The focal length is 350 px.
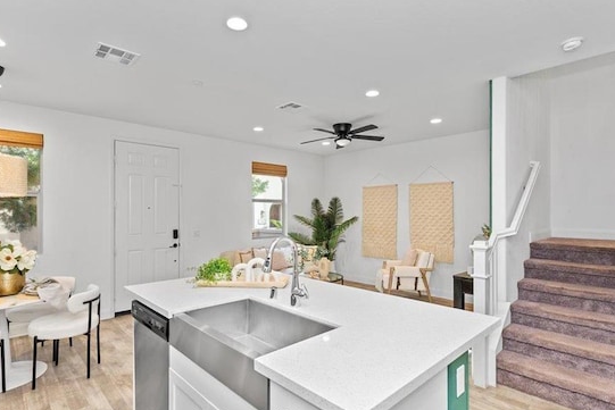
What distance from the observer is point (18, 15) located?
2190 mm

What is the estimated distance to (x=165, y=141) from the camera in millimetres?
5145

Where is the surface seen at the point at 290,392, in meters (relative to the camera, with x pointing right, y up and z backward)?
(-0.06, -0.60, -1.11)

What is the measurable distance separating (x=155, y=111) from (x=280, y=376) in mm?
4056

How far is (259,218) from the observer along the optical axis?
6.56 m

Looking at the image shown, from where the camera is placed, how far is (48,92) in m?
3.60

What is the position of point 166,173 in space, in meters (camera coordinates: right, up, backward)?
(-2.07, 0.46, -5.14)

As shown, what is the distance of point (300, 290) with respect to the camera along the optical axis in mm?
1911

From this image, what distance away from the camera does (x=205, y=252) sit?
18.3 feet

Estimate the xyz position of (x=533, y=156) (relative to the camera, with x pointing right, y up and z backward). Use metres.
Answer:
(2.50, 0.54, -3.96)

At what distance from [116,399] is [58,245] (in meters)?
2.40

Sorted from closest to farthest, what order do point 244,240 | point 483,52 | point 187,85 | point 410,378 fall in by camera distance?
1. point 410,378
2. point 483,52
3. point 187,85
4. point 244,240

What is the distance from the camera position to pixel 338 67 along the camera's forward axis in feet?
9.93

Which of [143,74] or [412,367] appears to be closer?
[412,367]

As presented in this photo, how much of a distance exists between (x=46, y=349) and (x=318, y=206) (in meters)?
4.96

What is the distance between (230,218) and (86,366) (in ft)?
10.5

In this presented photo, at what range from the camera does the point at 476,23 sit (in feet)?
7.66

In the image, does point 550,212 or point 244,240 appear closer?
point 550,212

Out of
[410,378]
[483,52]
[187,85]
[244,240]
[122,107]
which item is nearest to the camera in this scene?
[410,378]

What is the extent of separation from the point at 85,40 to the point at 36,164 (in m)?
2.36

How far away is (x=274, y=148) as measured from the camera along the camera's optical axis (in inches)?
260

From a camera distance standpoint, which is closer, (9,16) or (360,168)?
(9,16)

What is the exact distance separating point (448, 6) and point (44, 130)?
4416 mm
